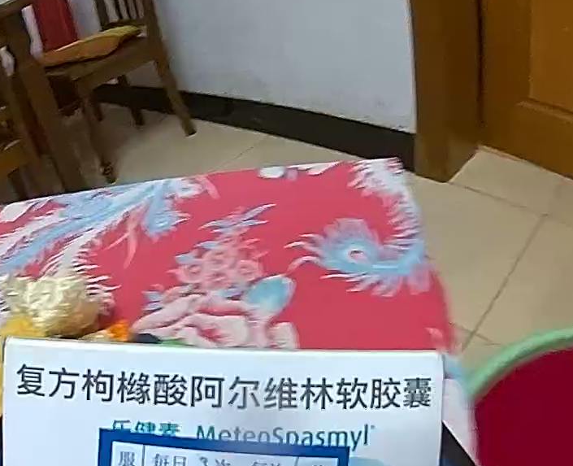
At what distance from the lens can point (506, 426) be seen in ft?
0.99

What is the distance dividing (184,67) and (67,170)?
2.407 ft

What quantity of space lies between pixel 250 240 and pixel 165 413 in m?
0.28

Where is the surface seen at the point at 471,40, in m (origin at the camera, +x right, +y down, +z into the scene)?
(0.548, -0.564, 1.313)

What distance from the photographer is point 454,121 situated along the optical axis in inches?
53.49

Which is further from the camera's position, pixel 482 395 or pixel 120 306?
pixel 120 306

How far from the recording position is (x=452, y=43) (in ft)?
4.07

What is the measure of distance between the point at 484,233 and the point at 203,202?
98.7cm

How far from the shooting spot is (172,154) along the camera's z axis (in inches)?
71.39

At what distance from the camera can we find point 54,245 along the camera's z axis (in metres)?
0.40

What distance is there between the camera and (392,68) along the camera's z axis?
1.34m

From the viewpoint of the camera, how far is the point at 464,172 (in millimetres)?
1448

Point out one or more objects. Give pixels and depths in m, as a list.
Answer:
- white medicine box (221,465): 0.085 m

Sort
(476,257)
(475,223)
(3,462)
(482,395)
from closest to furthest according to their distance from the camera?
(3,462), (482,395), (476,257), (475,223)

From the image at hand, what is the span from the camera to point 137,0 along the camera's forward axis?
65.29 inches

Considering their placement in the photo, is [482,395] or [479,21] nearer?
[482,395]

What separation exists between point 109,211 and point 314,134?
131.4 cm

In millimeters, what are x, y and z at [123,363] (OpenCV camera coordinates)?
(-31, 24, 88)
